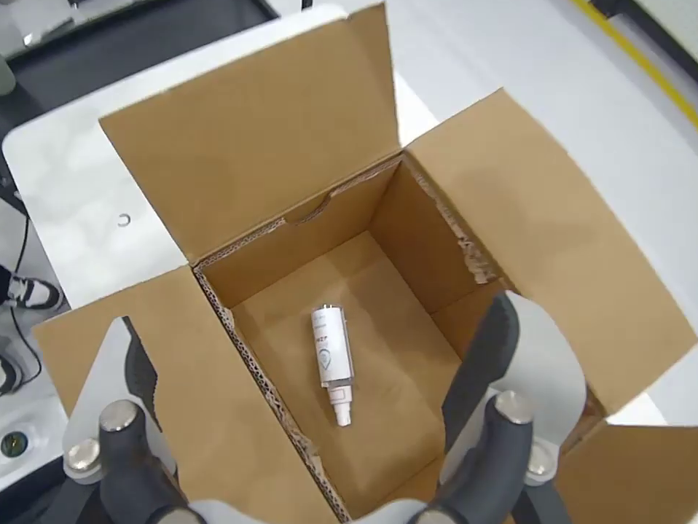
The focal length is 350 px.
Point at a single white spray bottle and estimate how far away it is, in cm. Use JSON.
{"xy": [331, 353], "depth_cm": 39.8}
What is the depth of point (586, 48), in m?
1.599
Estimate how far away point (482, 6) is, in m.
1.597
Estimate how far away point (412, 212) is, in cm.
38.1
